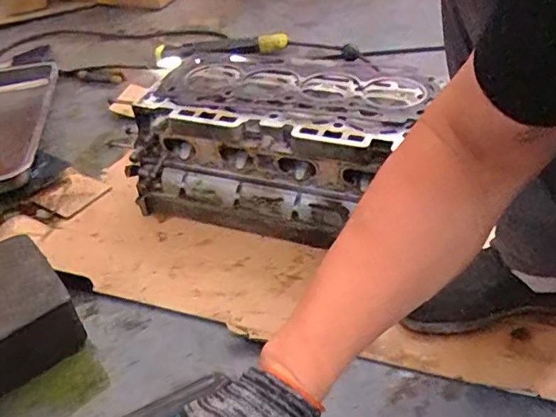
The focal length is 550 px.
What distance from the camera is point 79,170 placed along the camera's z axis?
40.52 inches

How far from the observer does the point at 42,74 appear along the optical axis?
4.355ft

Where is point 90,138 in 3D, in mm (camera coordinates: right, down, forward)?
(-368, -138, 1090)

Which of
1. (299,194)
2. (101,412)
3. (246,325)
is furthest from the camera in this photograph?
(299,194)

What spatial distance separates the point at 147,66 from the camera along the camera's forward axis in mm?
1351

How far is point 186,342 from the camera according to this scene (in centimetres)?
71.2

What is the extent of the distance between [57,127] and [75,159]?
7.1 centimetres

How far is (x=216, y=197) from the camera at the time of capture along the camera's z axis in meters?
0.861

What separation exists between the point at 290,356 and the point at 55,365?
1.393ft

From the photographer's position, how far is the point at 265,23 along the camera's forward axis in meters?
1.512

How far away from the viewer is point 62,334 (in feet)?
2.245

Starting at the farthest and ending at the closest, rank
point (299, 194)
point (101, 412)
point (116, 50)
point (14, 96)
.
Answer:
1. point (116, 50)
2. point (14, 96)
3. point (299, 194)
4. point (101, 412)

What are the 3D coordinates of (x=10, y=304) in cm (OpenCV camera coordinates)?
(-31.6, 11.3, 65.5)

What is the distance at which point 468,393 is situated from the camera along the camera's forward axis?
24.65 inches

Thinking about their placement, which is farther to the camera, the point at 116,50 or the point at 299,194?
the point at 116,50

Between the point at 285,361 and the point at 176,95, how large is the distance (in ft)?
1.818

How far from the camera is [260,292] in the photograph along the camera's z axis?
76.0 centimetres

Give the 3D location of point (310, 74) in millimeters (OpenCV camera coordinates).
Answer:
(51, -210, 869)

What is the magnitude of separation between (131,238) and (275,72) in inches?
13.77

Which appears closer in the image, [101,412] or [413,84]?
[101,412]

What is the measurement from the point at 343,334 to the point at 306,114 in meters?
0.437

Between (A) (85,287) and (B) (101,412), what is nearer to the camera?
(B) (101,412)

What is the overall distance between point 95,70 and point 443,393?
109.1 centimetres
